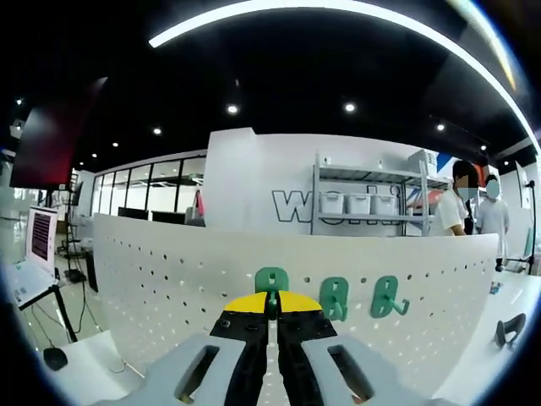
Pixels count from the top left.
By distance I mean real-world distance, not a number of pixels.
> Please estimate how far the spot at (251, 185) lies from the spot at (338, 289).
~257.6 cm.
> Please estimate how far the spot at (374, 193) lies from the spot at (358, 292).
~271.7 cm.
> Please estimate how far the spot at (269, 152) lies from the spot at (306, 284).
~270.4 cm.
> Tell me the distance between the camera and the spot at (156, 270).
~17.3 cm.
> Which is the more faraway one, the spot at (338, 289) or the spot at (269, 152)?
The spot at (269, 152).
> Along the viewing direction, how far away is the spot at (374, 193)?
~240.0 cm.
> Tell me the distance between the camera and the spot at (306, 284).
~14.4 cm.
